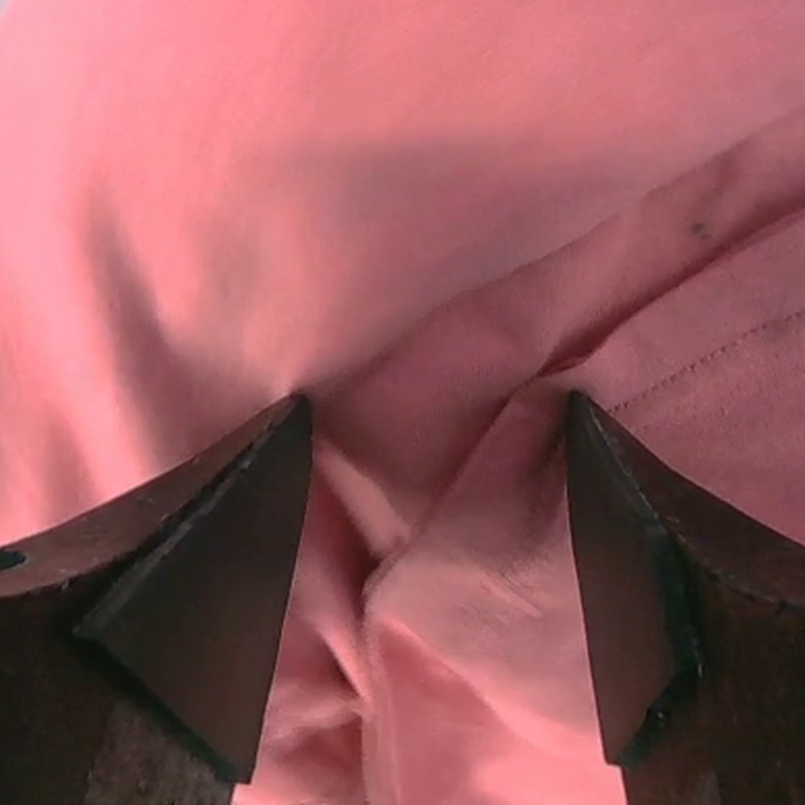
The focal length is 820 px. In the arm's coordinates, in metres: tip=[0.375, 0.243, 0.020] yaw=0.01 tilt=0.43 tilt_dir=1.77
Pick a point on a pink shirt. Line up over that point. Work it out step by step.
Pink shirt: at (435, 129)
Going straight down, the gripper lands at: (436, 410)
Offset right in the image ≈ 0.001 m
Offset up in the image ≈ 0.052 m
Image right, in the arm's axes = (cos(yaw), sin(yaw)) = (cos(0.01), sin(0.01)) = (1.000, 0.010)
Image up, in the arm's axes = (-sin(yaw), cos(yaw)) = (-0.010, 1.000)
Move = offset right * image right + offset up * image up = 0.001 * (1.000, 0.010) + 0.052 * (-0.010, 1.000) = (0.000, 0.052) m
Target = tip + move = (0.375, 0.243) + (0.000, 0.052) = (0.375, 0.295) m
Length of the move = sqrt(0.000^2 + 0.052^2) = 0.052 m
Lined up before moving (within 0.02 m)? 0.052 >= 0.02, so no
